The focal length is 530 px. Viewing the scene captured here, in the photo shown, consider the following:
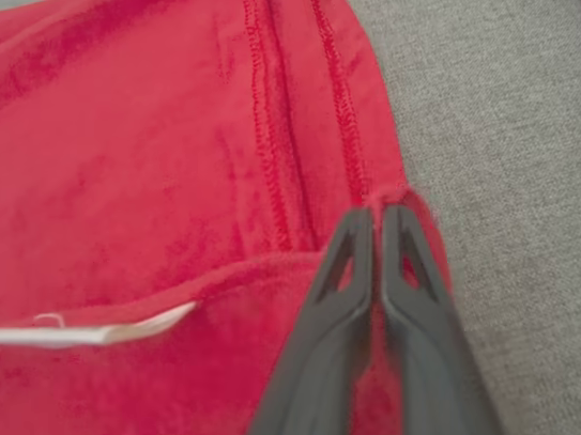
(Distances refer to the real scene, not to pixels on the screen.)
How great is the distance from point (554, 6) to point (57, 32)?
0.639ft

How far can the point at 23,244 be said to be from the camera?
0.19 m

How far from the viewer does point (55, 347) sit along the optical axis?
0.517ft

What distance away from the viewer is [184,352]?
143 mm

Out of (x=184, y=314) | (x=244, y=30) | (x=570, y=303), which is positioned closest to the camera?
(x=570, y=303)

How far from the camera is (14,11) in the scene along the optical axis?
25.6 centimetres

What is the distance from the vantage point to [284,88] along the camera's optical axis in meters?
0.18

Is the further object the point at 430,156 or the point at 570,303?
the point at 430,156

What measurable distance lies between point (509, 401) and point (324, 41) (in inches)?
5.11

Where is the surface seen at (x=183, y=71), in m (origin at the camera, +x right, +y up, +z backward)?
(-0.039, 0.055, -0.206)

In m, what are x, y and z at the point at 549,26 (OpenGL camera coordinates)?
(0.085, 0.064, -0.160)

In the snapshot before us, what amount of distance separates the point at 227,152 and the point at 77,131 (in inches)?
2.61

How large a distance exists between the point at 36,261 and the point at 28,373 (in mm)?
38

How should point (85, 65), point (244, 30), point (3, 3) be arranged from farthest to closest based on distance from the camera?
point (3, 3) → point (85, 65) → point (244, 30)

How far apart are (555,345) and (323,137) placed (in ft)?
0.30

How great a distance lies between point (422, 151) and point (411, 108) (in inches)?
0.68

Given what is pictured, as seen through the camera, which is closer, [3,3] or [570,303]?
[570,303]

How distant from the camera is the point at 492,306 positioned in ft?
0.41

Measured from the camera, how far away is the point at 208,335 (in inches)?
5.53

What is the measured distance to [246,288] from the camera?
0.454 ft

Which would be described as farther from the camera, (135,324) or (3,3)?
(3,3)

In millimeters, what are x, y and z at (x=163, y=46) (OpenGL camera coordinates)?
(-49, 67, -218)

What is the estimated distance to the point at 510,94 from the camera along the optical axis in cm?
15.2
